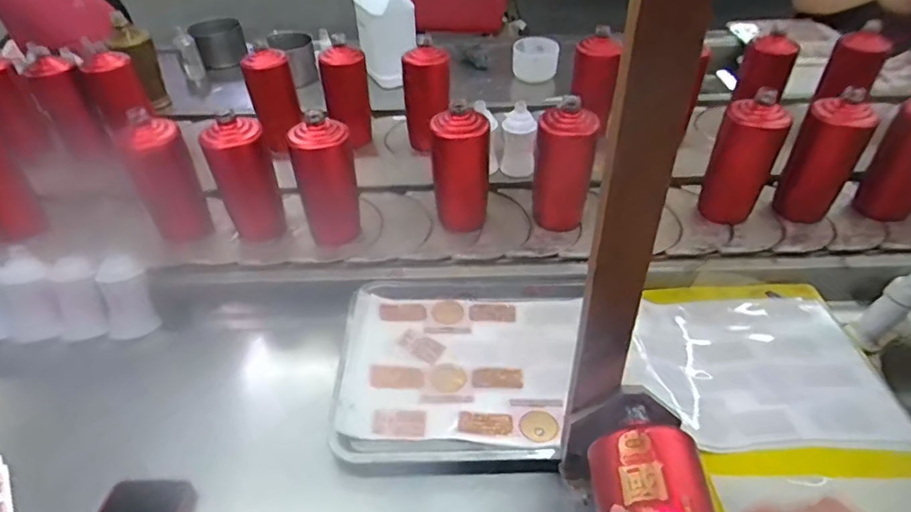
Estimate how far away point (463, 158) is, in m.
0.721
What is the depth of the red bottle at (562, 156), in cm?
74.3
